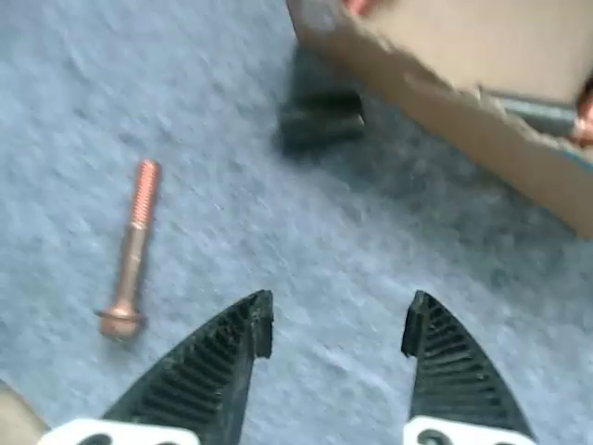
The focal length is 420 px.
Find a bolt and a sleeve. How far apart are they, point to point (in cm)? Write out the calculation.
Bolt: at (130, 251), depth ≈ 18.0 cm
Sleeve: at (321, 117), depth ≈ 16.8 cm
Gap across the image ≈ 9.9 cm
Depth gap = 18.0 − 16.8 = 1.2 cm
Distance = √(gap across the image² + depth gap²) = √(9.9² + 1.2²) = 10.0 cm
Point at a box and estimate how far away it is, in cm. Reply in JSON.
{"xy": [482, 140], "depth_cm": 15.1}
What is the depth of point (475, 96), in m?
0.13
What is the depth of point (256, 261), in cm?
18.1
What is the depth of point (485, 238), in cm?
17.3
